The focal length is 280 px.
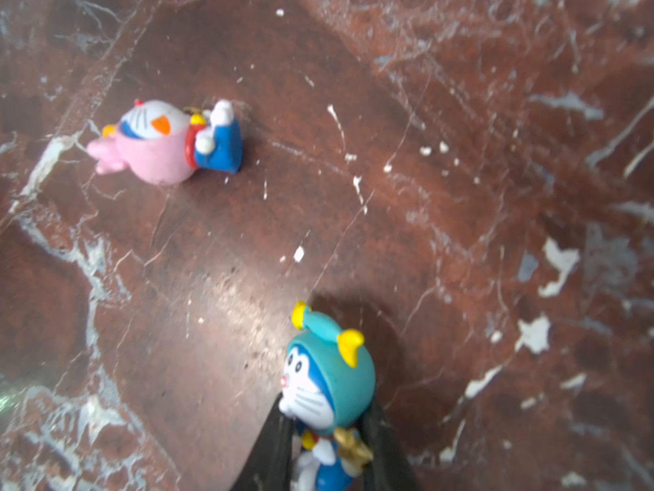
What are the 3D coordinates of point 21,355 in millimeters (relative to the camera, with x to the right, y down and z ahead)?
(-149, 50, 131)

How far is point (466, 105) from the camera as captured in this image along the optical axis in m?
0.10

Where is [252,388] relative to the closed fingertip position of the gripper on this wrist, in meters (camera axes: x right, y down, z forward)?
(-0.026, 0.001, 0.013)

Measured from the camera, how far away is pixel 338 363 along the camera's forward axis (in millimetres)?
77

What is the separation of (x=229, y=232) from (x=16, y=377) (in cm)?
12.8

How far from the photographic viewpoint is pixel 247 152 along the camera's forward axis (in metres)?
0.12

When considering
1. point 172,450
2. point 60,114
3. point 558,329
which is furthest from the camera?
point 60,114

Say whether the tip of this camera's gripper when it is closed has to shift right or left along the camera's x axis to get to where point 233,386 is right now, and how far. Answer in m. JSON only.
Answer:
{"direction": "left", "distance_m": 0.034}

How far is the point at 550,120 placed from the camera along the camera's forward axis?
95mm

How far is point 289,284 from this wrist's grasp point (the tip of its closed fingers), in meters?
0.04

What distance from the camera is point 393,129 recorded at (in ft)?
0.34

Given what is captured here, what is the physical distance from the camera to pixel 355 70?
0.361ft

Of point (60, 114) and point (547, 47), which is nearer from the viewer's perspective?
point (547, 47)

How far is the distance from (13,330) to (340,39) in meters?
0.20

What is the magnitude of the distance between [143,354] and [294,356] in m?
0.08

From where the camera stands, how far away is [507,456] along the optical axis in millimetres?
89

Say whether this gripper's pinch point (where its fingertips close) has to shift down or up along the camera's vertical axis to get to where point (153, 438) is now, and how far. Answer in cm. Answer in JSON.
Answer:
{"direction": "down", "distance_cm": 2.4}

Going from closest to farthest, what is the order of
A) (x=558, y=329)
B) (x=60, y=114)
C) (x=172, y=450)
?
(x=558, y=329) → (x=172, y=450) → (x=60, y=114)

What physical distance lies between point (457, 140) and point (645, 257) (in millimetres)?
65

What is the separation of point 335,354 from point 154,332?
0.283 feet

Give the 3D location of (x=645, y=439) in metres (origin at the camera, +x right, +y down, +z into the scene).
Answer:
(0.093, 0.053, 0.082)

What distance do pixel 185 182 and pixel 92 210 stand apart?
0.05 meters

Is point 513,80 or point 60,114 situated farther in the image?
point 60,114

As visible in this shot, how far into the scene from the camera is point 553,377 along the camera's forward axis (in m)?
0.09

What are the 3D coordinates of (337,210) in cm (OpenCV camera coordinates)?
(0.4, -1.3, 10.7)

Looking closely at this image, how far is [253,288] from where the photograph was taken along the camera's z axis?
0.11 meters
